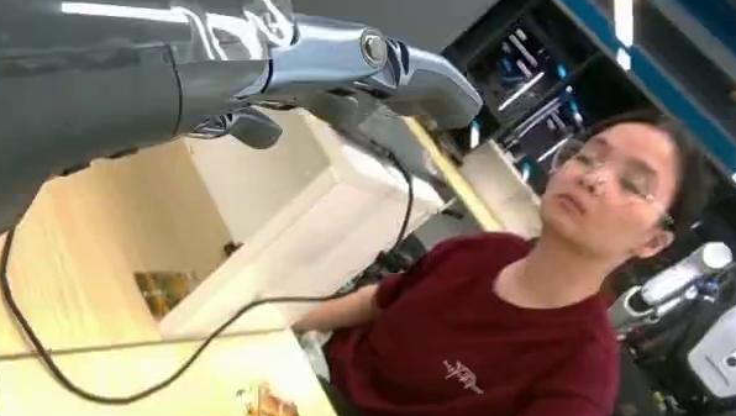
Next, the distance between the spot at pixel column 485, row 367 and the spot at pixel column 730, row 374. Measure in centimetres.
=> 130.8 cm
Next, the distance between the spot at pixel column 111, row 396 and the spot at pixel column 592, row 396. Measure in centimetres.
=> 55.2 cm
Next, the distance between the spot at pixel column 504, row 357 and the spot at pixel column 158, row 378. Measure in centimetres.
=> 45.6 cm
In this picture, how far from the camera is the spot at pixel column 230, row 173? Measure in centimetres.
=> 70.1 cm
